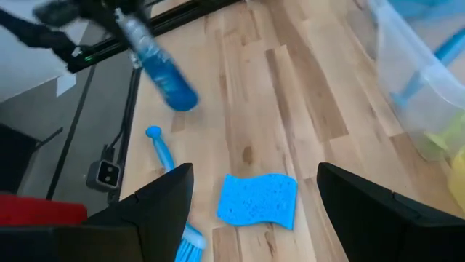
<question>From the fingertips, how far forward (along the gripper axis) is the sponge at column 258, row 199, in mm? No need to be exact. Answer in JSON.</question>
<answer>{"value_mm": 170}</answer>
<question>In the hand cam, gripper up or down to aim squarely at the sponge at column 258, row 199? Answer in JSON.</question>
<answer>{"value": "down"}</answer>
